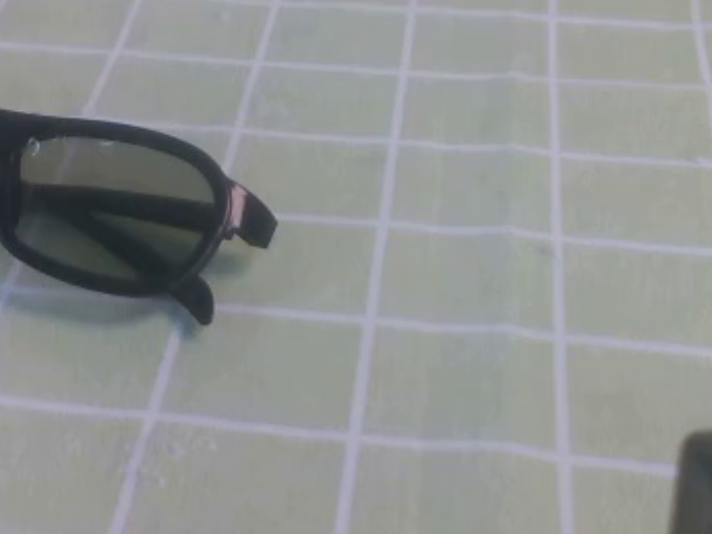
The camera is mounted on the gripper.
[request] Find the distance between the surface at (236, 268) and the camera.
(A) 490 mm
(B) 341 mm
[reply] B
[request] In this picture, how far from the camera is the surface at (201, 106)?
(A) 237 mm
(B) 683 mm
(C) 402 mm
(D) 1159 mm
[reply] C
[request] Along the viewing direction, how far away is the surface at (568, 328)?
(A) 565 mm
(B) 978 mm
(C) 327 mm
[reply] C
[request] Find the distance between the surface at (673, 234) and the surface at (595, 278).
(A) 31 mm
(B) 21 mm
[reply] A
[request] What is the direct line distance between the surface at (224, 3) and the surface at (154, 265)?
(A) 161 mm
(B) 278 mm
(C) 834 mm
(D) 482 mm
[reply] A
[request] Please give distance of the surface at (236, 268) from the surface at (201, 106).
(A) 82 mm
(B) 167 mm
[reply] A
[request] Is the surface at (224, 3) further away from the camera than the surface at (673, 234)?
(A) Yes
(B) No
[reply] A
